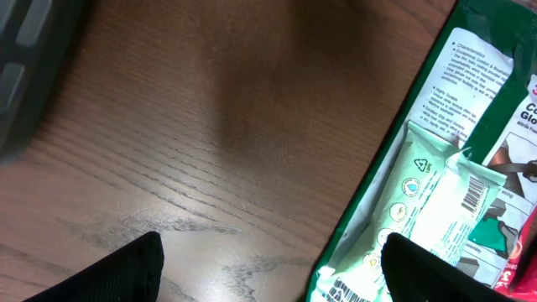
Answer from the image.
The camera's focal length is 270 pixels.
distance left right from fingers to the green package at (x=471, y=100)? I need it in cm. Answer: My estimate is 14.7cm to the right.
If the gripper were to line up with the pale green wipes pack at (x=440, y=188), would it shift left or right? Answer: I'd say right.
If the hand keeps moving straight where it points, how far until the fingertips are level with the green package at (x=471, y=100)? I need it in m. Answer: About 0.123m.
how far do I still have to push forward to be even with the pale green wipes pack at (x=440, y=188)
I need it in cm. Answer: Close to 8.4cm.
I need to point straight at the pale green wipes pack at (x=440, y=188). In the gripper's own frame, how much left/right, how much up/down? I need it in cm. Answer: It's 11.7cm to the right and 3.1cm down.
